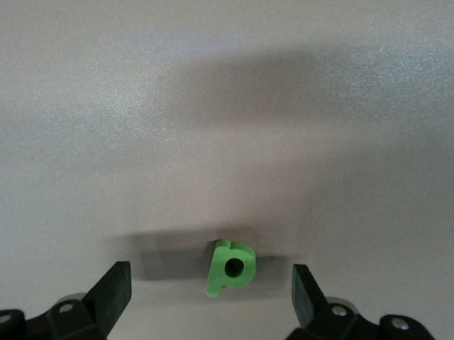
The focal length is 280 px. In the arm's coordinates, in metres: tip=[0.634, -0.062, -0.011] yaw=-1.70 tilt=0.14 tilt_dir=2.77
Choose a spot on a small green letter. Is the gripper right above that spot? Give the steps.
Small green letter: pixel (232, 269)
Spot straight below the gripper: (211, 276)
Error right in the image ≈ 0.013 m
Error up in the image ≈ 0.011 m
Image right, in the arm's axes = (cos(yaw), sin(yaw)) = (cos(-1.70), sin(-1.70)) = (-0.129, -0.992)
Image up, in the arm's axes = (-sin(yaw), cos(yaw)) = (0.992, -0.129)
Move = error right × image right + error up × image up = 0.013 × (-0.129, -0.992) + 0.011 × (0.992, -0.129) = (0.009, -0.014) m
Goal = tip + move = (0.634, -0.062) + (0.009, -0.014) = (0.643, -0.076) m
Length of the move = √(0.009² + (-0.014)²) = 0.017 m
Lined up (within 0.02 m)? 0.017 < 0.02, so yes
